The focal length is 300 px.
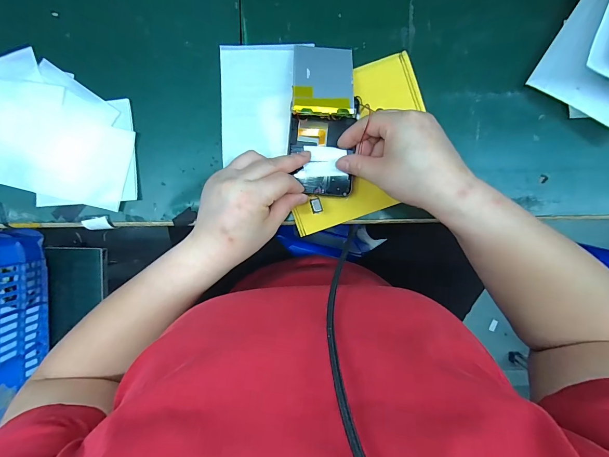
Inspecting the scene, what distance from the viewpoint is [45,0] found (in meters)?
0.323

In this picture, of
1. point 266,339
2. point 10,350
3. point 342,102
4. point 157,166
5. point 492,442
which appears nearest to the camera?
point 492,442

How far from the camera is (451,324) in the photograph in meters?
0.243

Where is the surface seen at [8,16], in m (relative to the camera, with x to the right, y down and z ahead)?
(-0.319, -0.228, 0.320)

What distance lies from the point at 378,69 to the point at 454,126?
10.4 centimetres

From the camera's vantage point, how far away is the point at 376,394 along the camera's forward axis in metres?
0.170

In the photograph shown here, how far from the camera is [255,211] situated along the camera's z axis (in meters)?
0.261

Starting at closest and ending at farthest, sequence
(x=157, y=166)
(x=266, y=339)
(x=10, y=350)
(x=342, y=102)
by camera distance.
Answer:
(x=266, y=339) < (x=342, y=102) < (x=157, y=166) < (x=10, y=350)

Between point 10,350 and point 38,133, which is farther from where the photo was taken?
point 10,350

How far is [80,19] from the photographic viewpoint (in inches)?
12.86

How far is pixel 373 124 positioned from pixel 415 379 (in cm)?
20.6

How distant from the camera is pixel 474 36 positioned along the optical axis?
32.2 centimetres

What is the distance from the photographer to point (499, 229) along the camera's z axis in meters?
0.244

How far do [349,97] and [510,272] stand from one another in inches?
8.82

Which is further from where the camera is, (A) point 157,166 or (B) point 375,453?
(A) point 157,166

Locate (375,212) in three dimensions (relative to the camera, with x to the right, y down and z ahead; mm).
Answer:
(79, -18, 330)

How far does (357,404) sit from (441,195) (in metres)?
0.169

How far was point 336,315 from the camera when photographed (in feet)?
0.727

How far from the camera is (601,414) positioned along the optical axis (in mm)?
176

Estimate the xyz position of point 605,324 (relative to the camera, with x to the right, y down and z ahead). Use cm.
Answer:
(24.5, 7.9, 24.2)

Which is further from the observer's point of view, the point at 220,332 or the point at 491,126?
the point at 491,126

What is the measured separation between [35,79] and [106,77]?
0.239 ft

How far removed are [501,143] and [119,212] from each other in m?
0.432
